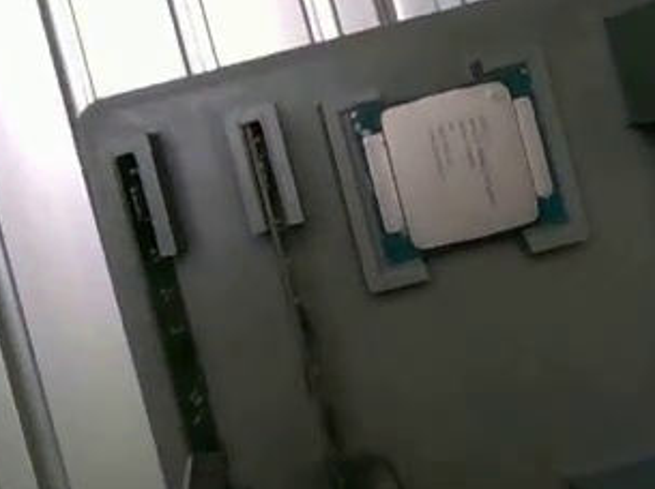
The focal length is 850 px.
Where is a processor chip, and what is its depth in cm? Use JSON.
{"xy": [456, 153], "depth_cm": 23.9}
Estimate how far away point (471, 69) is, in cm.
25.1
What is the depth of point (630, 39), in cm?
23.6
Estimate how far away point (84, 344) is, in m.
0.26
